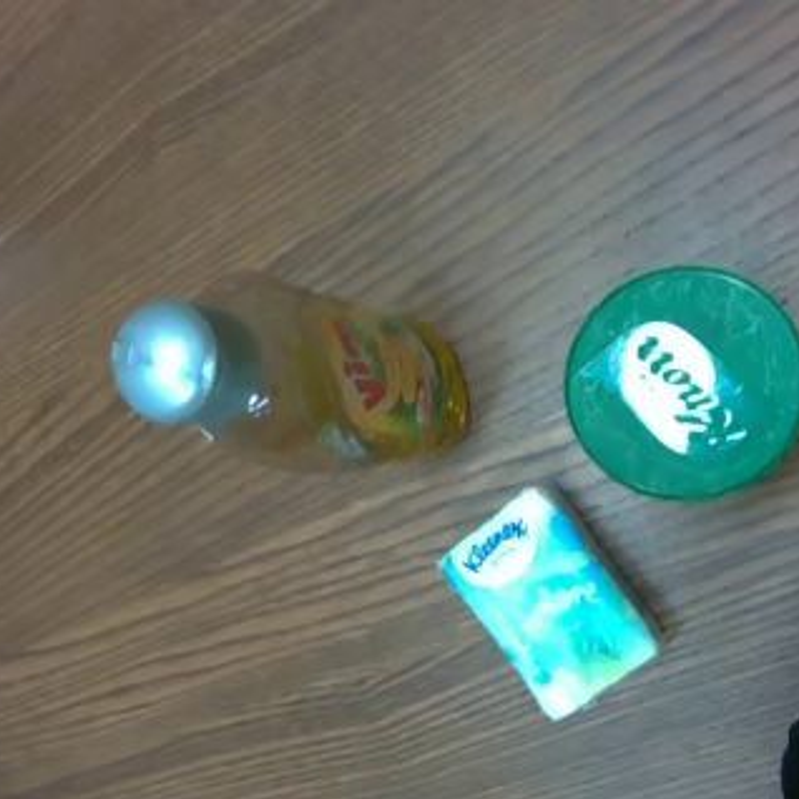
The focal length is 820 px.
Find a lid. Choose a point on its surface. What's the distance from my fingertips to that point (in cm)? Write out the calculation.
Where the fingertips would meet: at (394, 749), depth: about 9.5 cm
Lid: at (689, 368), depth: about 22.1 cm
Forward = object depth - fingertip depth = 22.1 - 9.5 = 12.6 cm
Right of the fingertips: about 8.0 cm
Down from the fingertips: about -5.7 cm
Straight-line distance = sqrt(forward^2 + right^2 + down^2) = sqrt(12.6^2 + 8.0^2 + (-5.7)^2) = 16.0 cm
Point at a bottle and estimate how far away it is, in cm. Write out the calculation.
Pixel: (315, 380)
Opposite edges: (267, 460), (318, 294)
Apparent size = sqrt((318 - 267)^2 + (460 - 294)^2) = 174 px
Real size: about 5.2 cm
Distance from the camera = focal length * real size / apparent size = 820 * 5.2 / 174 = 24.5 cm
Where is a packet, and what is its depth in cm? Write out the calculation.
Pixel: (528, 574)
Opposite edges: (490, 521), (611, 684)
Apparent size = sqrt((611 - 490)^2 + (684 - 521)^2) = 203 px
Real size: about 7.2 cm
Distance from the camera = focal length * real size / apparent size = 820 * 7.2 / 203 = 29.1 cm
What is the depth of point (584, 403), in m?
0.234
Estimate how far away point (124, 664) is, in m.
0.417
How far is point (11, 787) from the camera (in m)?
0.453
